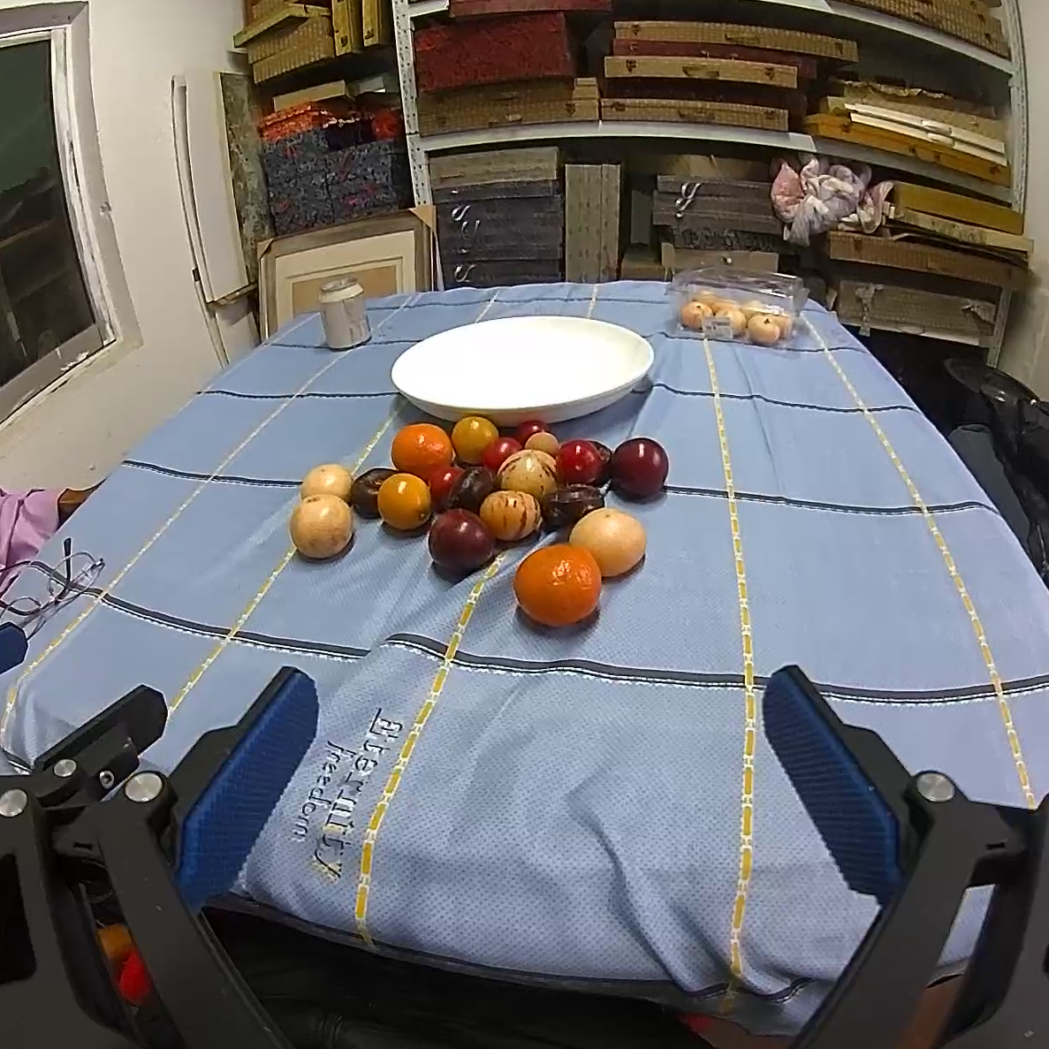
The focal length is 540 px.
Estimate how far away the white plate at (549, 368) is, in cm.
53.2
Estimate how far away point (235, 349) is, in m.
1.59
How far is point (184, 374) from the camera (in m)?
1.39
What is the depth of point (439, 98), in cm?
120.6
